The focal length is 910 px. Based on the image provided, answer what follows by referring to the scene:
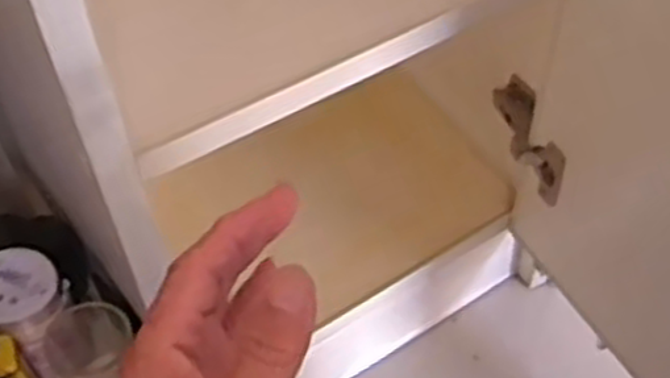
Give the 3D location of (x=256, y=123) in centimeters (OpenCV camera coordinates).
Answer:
(-4.5, -3.8, 55.2)

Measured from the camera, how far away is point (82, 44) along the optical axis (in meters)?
0.429

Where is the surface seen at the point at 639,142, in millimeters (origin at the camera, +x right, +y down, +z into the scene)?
(220, -34, 644)

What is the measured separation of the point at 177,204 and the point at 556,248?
331 millimetres

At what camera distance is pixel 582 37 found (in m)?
0.629

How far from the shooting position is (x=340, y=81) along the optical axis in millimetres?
554

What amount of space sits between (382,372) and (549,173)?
10.51 inches

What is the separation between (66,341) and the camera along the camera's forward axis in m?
0.681

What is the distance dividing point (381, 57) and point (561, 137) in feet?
0.677

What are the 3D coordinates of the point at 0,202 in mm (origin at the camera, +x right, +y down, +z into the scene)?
(-280, 13, 814)

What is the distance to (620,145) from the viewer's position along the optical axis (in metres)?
0.658

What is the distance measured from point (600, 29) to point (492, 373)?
36.0 cm

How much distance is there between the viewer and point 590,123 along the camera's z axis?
2.187ft

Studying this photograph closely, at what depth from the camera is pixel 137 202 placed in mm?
494

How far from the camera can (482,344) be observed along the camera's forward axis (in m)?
0.846

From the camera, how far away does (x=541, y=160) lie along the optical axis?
0.725 metres
